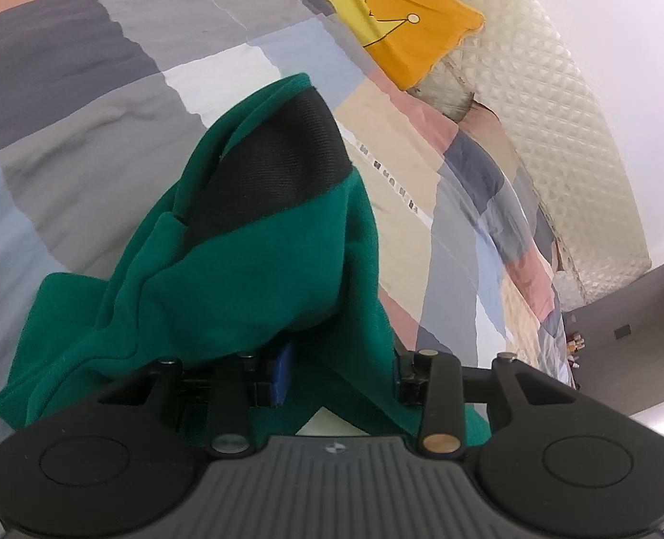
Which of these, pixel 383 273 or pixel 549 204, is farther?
pixel 549 204

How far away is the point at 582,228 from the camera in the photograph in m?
1.08

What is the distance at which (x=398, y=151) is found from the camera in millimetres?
601

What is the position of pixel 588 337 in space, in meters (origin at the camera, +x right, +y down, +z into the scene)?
(1.272, 0.356, 1.420)

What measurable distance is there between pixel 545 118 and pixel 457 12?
0.45 metres

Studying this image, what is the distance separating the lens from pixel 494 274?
2.558ft

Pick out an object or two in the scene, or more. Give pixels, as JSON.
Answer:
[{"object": "black ribbed band", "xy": [271, 169]}, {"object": "green garment", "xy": [242, 260]}]

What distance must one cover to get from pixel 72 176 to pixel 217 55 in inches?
9.76

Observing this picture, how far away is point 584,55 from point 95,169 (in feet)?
4.23

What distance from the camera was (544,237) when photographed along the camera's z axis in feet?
3.40

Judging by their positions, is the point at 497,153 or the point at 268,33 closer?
the point at 268,33

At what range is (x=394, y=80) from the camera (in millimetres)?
779

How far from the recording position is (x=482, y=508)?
0.142 feet

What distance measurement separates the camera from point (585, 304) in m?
1.28

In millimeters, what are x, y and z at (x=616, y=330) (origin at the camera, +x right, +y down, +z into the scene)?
(1413, 328, 1345)

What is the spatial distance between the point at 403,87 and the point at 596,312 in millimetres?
1333

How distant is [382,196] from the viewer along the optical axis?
1.605 ft

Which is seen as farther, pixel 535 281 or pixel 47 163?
pixel 535 281
